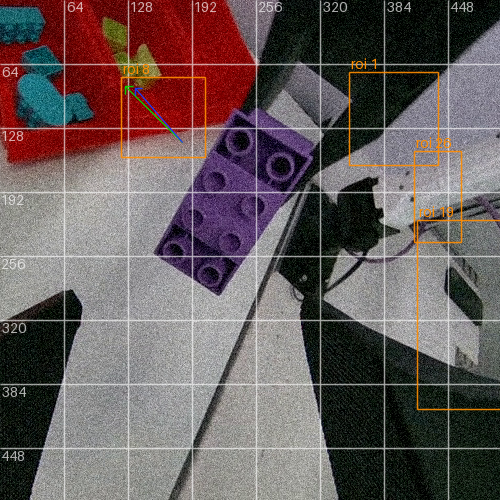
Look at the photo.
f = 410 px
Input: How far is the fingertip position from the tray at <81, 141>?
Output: 345 mm
